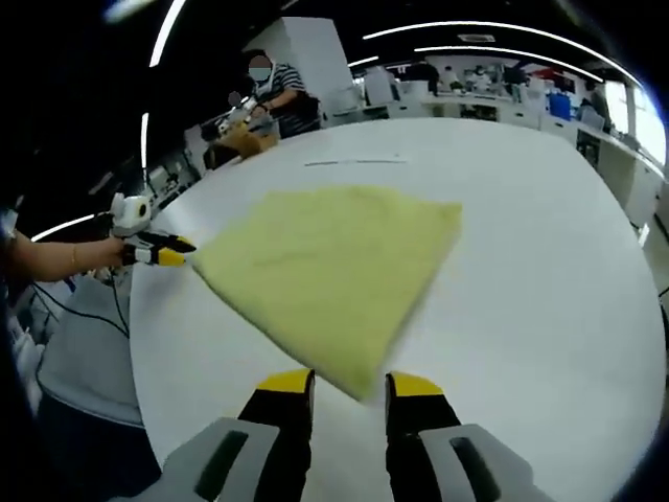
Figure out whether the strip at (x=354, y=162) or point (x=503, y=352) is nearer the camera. point (x=503, y=352)
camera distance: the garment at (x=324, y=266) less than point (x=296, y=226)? yep
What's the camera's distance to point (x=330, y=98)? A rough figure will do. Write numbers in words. two thousand two hundred ninety-two millimetres
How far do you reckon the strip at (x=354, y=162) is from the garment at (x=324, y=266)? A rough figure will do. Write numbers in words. three hundred twenty-four millimetres
